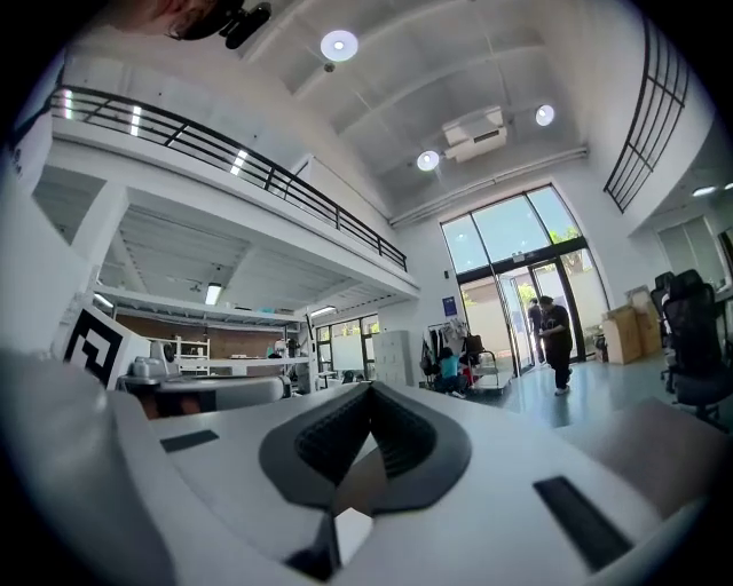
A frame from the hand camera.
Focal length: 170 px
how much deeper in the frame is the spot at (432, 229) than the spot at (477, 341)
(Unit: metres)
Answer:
Approx. 1.51 metres.
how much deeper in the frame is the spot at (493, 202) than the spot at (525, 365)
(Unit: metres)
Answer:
Approx. 0.86 metres.
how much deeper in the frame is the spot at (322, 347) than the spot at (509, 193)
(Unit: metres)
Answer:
Approx. 3.30 metres.
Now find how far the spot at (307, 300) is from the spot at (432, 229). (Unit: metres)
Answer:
Approx. 4.12 metres.
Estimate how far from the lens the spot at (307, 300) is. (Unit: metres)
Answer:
Approx. 4.39 metres.
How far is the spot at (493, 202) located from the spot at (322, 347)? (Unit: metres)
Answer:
Approx. 7.88 metres.
